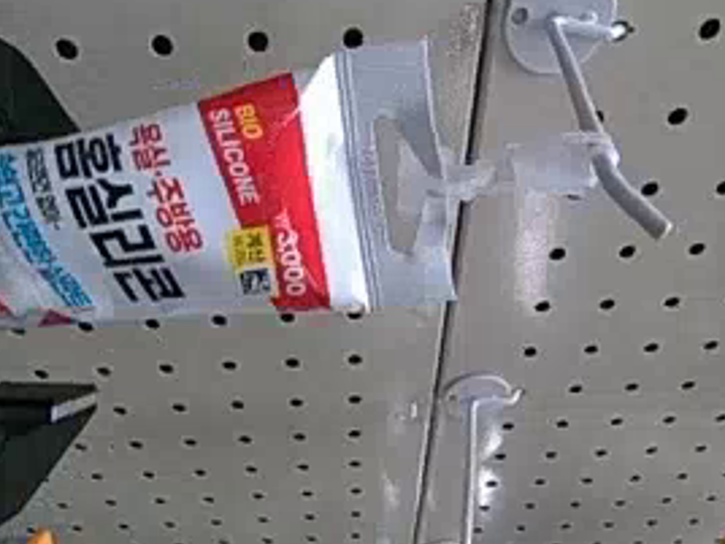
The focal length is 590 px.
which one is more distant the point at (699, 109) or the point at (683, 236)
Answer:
The point at (683, 236)
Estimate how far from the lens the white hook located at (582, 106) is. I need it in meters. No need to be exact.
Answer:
Around 0.14 m
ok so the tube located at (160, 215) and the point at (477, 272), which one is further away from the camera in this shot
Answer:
The point at (477, 272)
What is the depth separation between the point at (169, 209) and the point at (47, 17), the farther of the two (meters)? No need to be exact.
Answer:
Around 0.07 m
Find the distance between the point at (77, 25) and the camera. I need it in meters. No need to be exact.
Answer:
Around 0.17 m
